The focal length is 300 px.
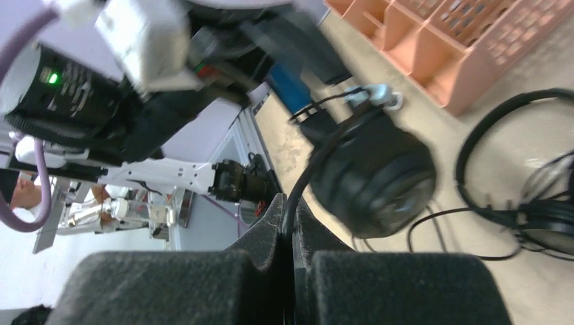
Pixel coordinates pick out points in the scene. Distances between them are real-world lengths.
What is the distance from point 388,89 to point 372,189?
32.5cm

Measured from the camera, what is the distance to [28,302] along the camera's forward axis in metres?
1.960

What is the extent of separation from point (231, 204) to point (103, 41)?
48.6cm

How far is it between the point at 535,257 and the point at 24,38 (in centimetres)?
50.2

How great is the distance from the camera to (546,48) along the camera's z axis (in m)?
0.350

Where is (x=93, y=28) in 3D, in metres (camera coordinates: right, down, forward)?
(-0.420, -0.292, 0.611)

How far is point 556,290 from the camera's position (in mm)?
300

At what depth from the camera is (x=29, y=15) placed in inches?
21.96

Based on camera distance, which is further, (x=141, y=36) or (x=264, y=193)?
(x=264, y=193)

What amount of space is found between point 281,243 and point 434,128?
41.8 centimetres

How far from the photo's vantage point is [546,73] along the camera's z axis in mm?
345

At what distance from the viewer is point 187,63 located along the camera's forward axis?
20.5 centimetres

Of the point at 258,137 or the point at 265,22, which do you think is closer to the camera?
the point at 265,22

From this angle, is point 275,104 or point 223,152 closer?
point 275,104

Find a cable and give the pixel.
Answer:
[313, 162]

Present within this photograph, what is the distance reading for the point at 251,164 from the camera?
30.09 inches

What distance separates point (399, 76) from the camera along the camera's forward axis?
1.644ft

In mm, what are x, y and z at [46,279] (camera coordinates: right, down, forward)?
(-1752, 800, 2066)
